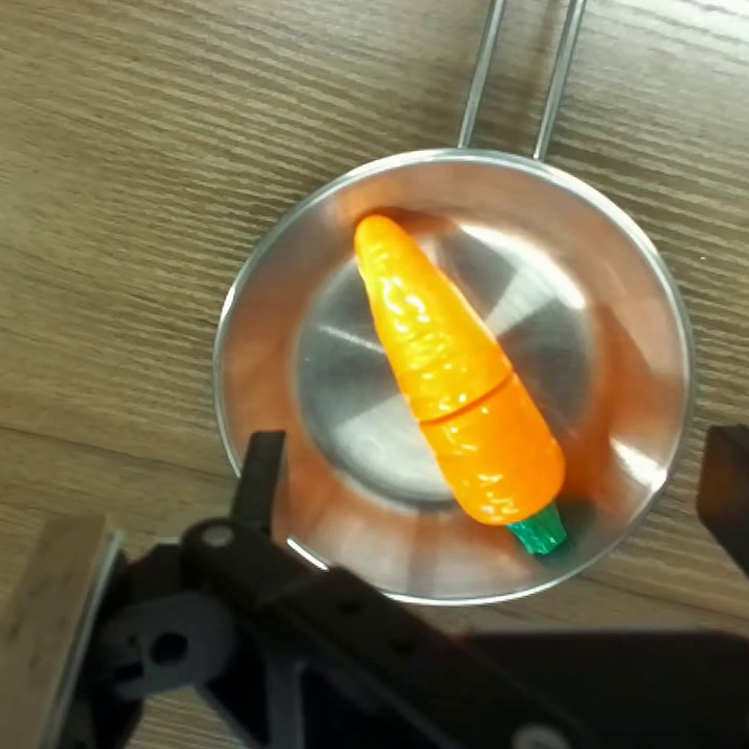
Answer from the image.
Operator: Can you confirm whether the carrot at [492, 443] is wider than 0.06 m? Answer in JSON.
Robot: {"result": false}
Operator: As seen in the frame, should the silver pan at [552, 261] be carried up or down to reach the carrot? Answer in JSON.
Robot: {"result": "down"}
